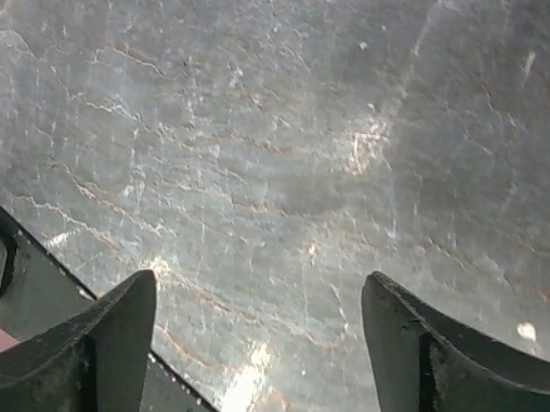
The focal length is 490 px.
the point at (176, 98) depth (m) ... 0.27
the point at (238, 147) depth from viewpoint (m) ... 0.25
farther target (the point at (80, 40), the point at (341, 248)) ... point at (80, 40)
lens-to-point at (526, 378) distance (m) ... 0.07
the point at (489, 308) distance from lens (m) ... 0.20
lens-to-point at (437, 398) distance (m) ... 0.09
